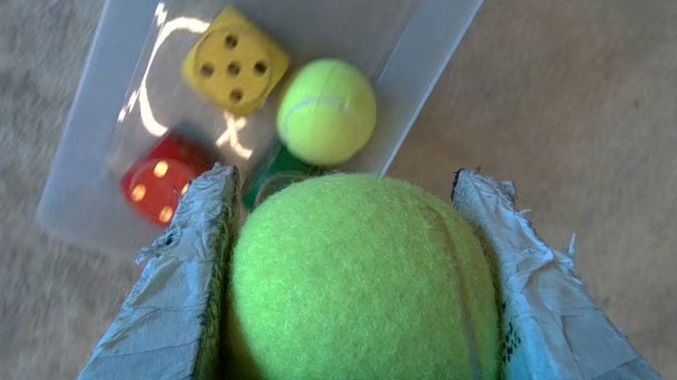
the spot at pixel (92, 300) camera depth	0.362 m
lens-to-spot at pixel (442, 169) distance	0.373 m
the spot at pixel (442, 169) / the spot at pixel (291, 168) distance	0.134 m
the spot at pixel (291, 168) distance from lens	0.302 m
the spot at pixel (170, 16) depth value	0.305 m
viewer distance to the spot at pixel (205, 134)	0.332 m
